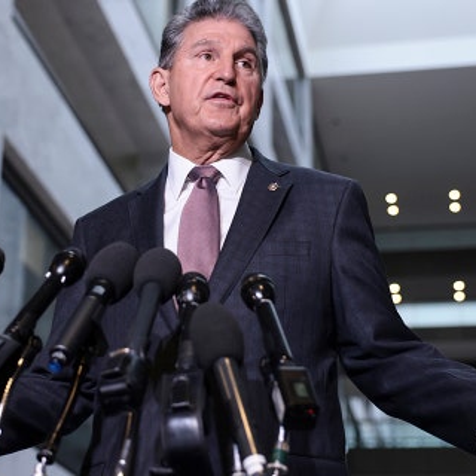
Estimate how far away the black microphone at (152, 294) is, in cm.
200.2
